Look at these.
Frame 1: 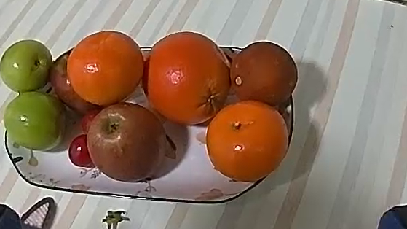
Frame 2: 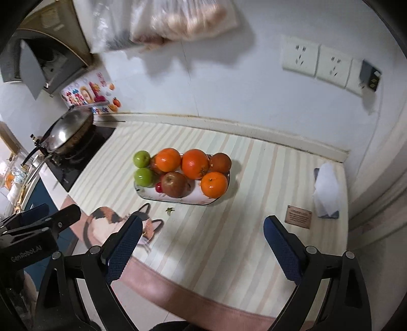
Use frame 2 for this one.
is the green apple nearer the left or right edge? Left.
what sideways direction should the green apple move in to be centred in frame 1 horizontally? Right.
